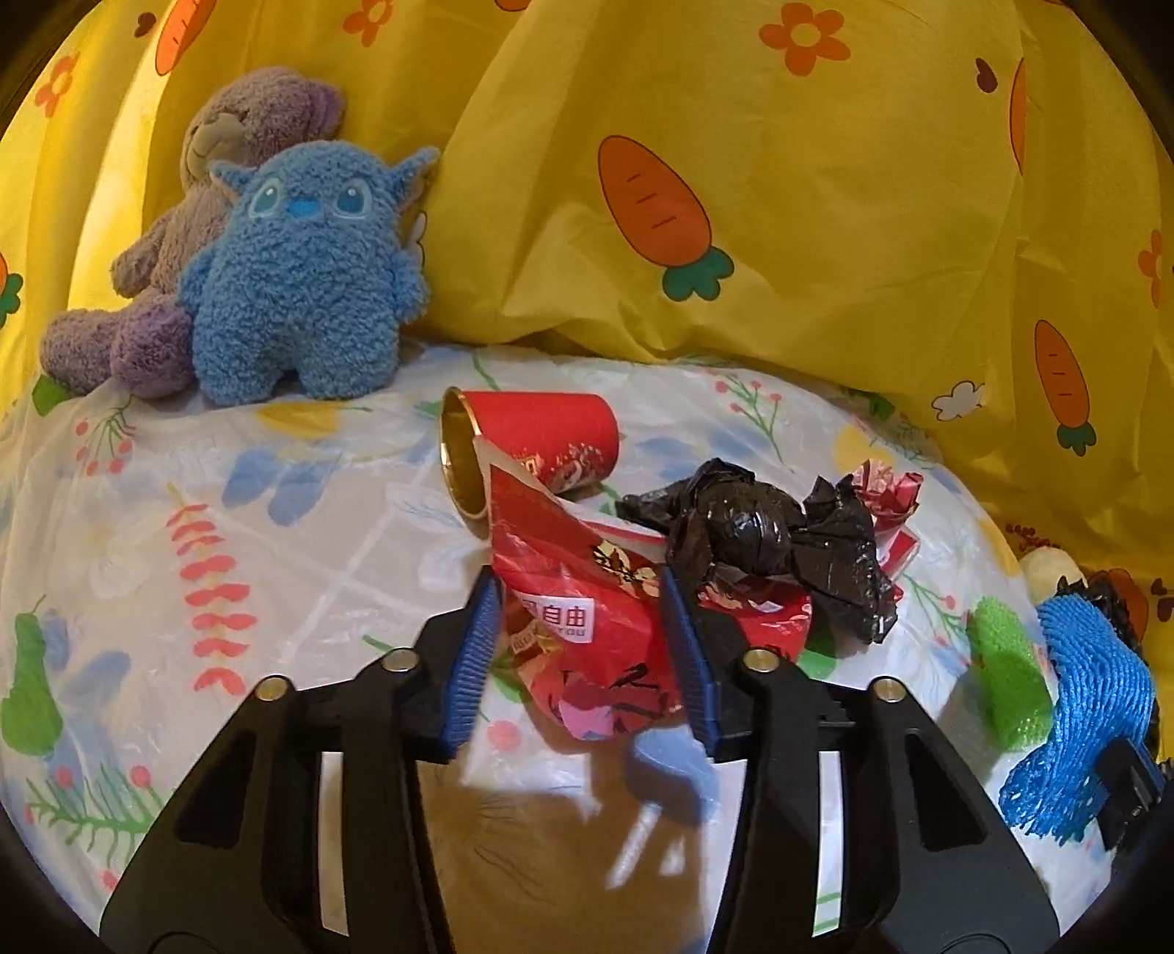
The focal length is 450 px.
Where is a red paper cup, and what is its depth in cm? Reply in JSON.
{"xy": [564, 439], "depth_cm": 22.1}
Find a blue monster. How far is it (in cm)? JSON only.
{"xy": [307, 282], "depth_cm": 23.4}
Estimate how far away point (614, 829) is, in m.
0.116
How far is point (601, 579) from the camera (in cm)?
11.5
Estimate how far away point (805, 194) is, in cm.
27.8
